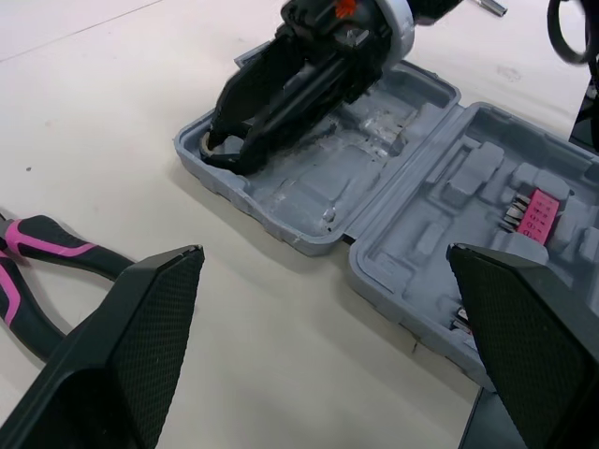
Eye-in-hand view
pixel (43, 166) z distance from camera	9 inches
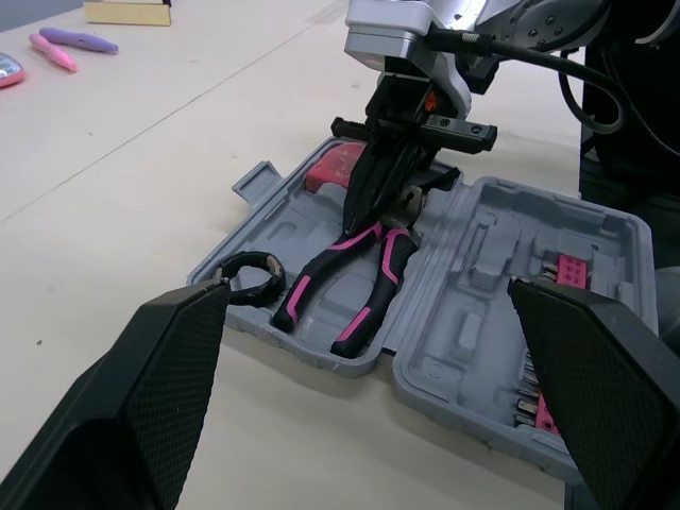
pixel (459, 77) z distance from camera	10 inches
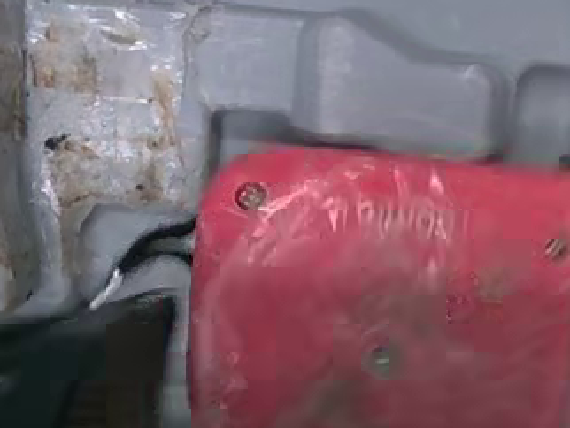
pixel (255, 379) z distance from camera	4 inches
